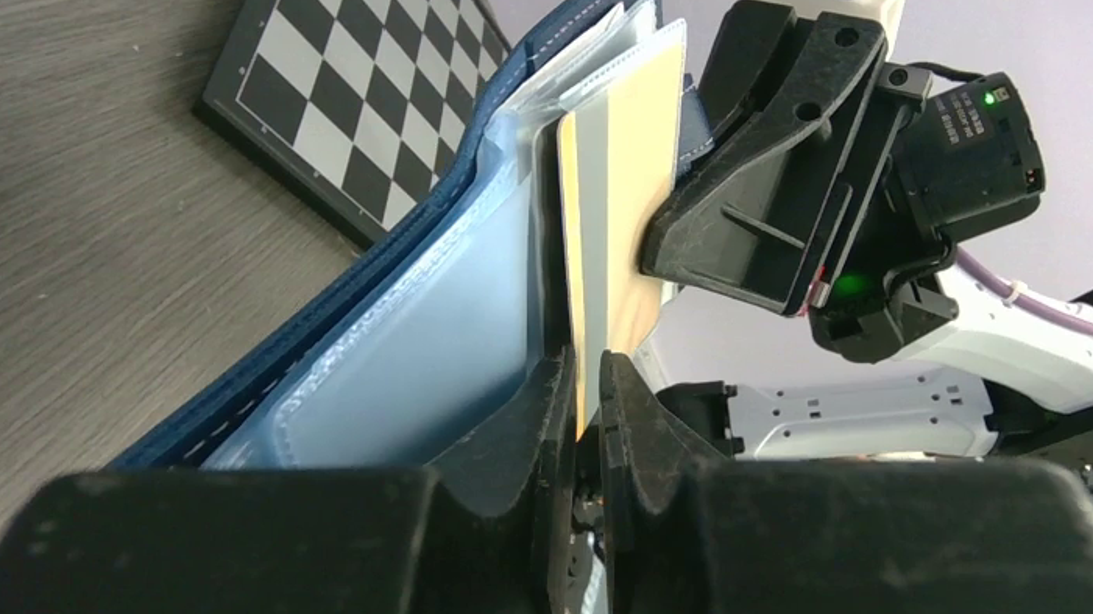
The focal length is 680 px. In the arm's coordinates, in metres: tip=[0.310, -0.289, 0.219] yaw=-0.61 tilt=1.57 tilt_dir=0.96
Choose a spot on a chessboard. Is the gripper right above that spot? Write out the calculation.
Chessboard: at (365, 47)
Going straight down, the gripper lands at: (24, 505)
Gap right in the image ≈ 0.035 m
Gap up in the image ≈ 0.301 m
Image right, in the arm's axes = (cos(yaw), sin(yaw)) = (cos(-0.61), sin(-0.61)) = (0.820, -0.573)
Image up, in the arm's axes = (-sin(yaw), cos(yaw)) = (0.573, 0.820)
Move = gap right × image right + gap up × image up = 0.035 × (0.820, -0.573) + 0.301 × (0.573, 0.820) = (0.201, 0.227) m
New position = tip + move = (0.310, -0.289) + (0.201, 0.227) = (0.511, -0.062) m
Length of the move = √(0.201² + 0.227²) = 0.303 m
Lined up (within 0.02 m)? 0.303 ≥ 0.02, so no
